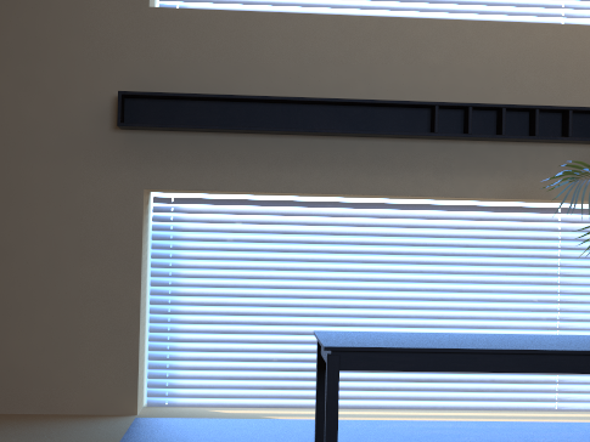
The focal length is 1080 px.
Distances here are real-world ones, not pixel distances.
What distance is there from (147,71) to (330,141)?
3.99ft

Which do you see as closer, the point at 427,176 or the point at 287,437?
the point at 287,437

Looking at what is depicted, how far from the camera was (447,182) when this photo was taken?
22.3 feet

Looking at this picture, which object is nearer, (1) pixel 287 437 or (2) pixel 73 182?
(1) pixel 287 437

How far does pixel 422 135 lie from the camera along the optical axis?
21.6 ft

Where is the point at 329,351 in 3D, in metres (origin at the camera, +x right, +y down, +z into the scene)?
(0.17, 0.63, 5.24)

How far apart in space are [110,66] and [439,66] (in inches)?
81.4

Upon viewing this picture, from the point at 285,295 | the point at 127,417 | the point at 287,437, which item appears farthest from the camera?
the point at 285,295

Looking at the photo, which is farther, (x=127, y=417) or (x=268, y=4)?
(x=268, y=4)

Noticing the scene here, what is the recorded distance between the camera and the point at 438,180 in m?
6.80

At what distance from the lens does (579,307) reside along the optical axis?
23.6ft

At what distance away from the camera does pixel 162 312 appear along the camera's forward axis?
7064 millimetres

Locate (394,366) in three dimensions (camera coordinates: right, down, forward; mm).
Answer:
(475, 690, 5112)

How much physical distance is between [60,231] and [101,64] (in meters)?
1.06

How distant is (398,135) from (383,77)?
436 millimetres

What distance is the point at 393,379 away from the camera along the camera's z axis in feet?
23.3

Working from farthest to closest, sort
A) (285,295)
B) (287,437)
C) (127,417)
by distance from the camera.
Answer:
(285,295)
(127,417)
(287,437)

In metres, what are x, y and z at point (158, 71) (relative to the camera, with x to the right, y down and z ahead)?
(-0.85, -0.94, 6.75)

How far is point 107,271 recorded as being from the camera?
6.71 metres

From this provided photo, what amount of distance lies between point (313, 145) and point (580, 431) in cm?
239

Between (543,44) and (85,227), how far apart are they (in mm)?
3113

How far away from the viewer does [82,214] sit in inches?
264

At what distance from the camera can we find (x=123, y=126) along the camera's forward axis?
6.57 metres
